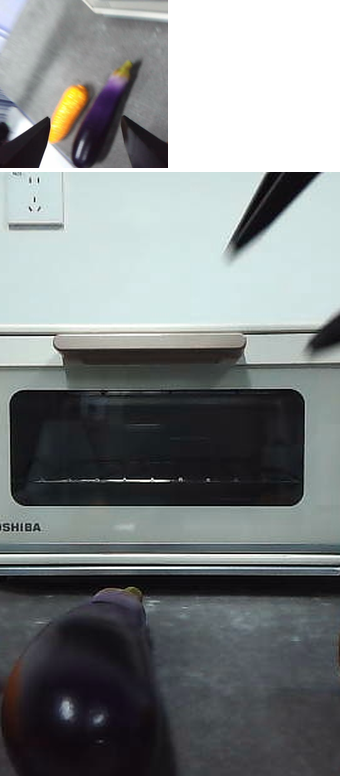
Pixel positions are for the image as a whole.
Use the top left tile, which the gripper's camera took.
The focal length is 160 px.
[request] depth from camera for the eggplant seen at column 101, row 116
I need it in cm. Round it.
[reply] 26
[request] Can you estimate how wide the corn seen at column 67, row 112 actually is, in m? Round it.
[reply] 0.05
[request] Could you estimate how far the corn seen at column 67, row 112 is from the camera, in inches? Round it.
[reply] 12
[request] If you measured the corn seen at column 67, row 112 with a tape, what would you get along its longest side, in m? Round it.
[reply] 0.14
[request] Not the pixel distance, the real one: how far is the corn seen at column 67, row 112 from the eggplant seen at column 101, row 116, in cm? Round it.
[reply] 9
